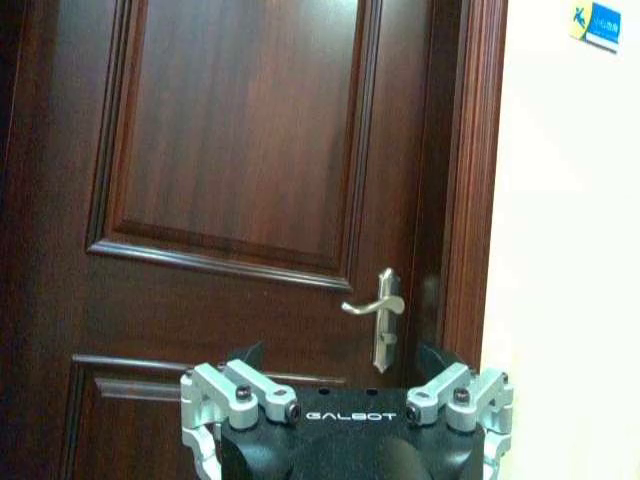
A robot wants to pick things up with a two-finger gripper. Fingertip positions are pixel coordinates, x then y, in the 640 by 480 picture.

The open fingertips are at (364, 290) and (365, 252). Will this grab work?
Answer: No

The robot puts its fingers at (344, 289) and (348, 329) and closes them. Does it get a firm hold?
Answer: No

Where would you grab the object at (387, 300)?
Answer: [[369, 290], [369, 317]]

